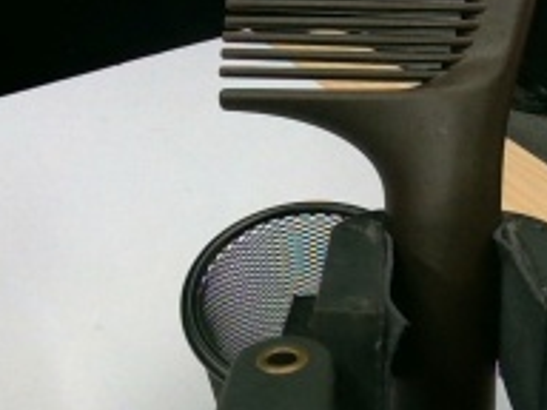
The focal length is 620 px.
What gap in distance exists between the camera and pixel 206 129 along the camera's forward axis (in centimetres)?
46.8

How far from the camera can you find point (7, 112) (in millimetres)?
496

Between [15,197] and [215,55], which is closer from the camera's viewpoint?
[15,197]

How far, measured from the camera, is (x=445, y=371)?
8.0 centimetres

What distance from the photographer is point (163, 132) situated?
18.45 inches

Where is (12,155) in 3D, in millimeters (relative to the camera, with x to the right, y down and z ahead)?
(-172, -33, 458)

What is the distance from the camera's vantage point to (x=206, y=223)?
15.47 inches

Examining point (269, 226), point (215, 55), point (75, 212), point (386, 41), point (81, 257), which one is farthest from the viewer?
point (215, 55)

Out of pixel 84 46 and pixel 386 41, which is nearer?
pixel 386 41

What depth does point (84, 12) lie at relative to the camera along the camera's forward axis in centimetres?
56.1

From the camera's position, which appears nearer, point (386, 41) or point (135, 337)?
point (386, 41)

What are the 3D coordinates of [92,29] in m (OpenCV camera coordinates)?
(-0.149, -0.148, 0.567)

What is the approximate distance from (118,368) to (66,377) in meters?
0.023

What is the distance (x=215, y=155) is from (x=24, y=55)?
212 millimetres

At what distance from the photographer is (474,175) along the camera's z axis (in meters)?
0.076

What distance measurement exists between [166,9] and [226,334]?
42.8 cm

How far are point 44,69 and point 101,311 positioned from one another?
0.954 ft

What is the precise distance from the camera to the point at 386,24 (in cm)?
7.8

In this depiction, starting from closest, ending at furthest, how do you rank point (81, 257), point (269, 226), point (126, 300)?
point (269, 226) < point (126, 300) < point (81, 257)

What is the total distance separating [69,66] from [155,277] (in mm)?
279

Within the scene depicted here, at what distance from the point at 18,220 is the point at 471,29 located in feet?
1.232

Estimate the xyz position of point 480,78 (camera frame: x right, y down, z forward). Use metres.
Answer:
(0.026, -0.016, 0.074)

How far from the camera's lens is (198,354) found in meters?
0.203
